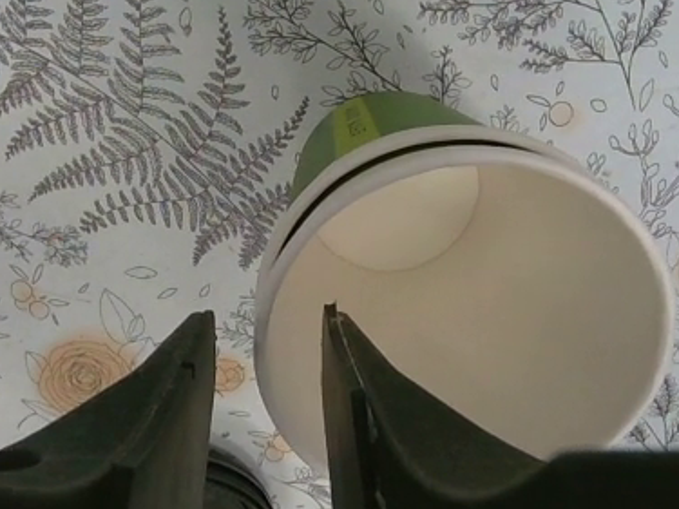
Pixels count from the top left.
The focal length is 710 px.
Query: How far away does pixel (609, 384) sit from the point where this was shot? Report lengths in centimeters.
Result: 16.6
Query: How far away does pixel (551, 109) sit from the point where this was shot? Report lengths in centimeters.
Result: 26.5
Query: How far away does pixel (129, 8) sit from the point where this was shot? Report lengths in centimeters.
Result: 23.7
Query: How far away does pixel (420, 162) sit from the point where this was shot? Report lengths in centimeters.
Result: 13.6
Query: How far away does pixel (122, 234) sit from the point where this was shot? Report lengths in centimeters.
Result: 27.0
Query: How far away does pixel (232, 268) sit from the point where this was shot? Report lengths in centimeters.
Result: 28.0
